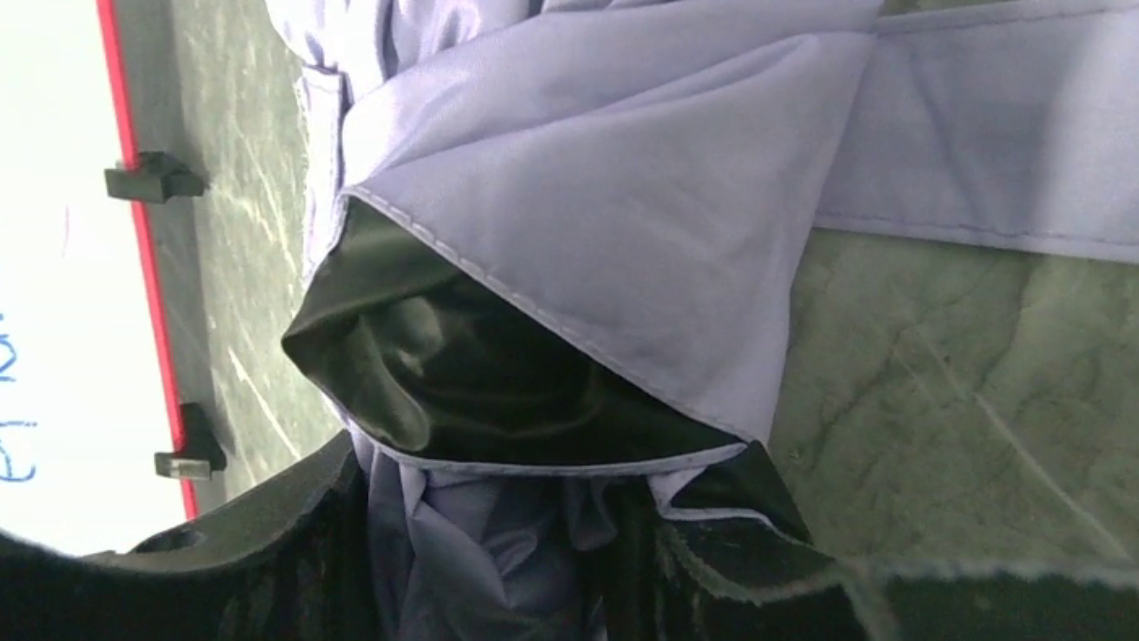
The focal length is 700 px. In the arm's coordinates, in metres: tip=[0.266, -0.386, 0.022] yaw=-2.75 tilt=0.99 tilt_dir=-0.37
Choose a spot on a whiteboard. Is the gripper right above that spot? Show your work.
Whiteboard: pixel (12, 427)
Where the gripper would land: (576, 386)
Offset right in the picture ≈ -0.349 m
Offset up in the picture ≈ -0.103 m
Picture right, in the arm's axes = (cos(yaw), sin(yaw)) = (cos(-2.75), sin(-2.75)) = (-0.924, -0.382)
Picture up, in the arm's axes = (-sin(yaw), cos(yaw)) = (0.382, -0.924)
Move = offset right × picture right + offset up × picture up = -0.349 × (-0.924, -0.382) + (-0.103) × (0.382, -0.924) = (0.283, 0.228) m
New position = tip + move = (0.266, -0.386) + (0.283, 0.228) = (0.549, -0.158) m
Length of the move = √(0.283² + 0.228²) = 0.363 m
Lined up (within 0.02 m)? 0.363 ≥ 0.02, so no
